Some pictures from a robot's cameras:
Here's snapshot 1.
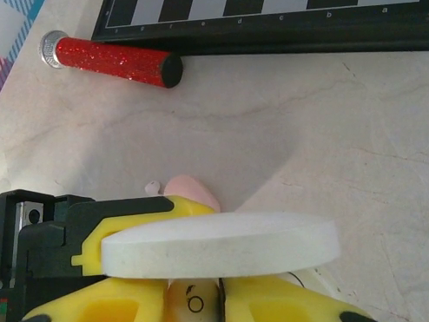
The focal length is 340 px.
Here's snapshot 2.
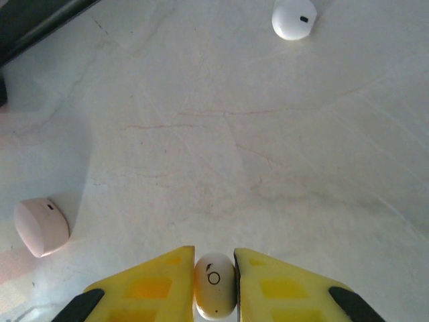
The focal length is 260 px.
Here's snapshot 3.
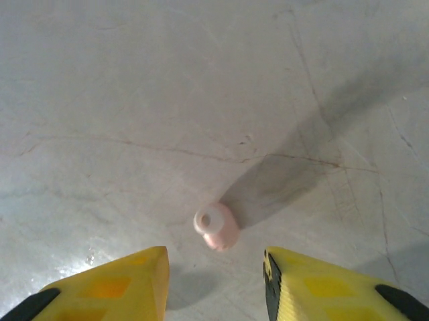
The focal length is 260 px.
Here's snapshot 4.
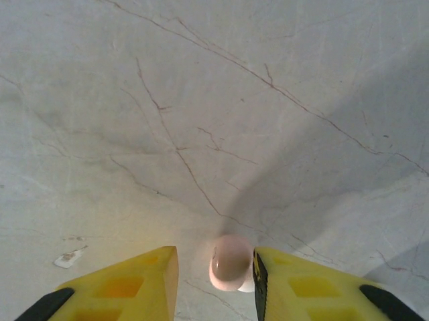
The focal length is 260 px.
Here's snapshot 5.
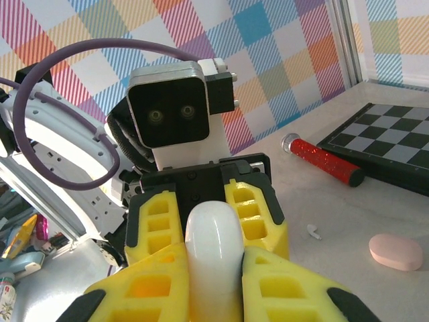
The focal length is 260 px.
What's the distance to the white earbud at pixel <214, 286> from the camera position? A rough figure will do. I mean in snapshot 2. 79mm.
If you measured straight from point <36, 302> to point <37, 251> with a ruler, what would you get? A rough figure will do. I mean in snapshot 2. 136mm.
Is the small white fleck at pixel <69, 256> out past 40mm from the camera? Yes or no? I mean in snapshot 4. Yes.
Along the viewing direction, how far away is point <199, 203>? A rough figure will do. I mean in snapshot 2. 151mm.
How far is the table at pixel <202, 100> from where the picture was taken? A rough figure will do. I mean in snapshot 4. 87mm.
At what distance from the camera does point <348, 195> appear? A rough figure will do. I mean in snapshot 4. 116mm.
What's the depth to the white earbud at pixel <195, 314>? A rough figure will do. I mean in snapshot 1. 85mm.
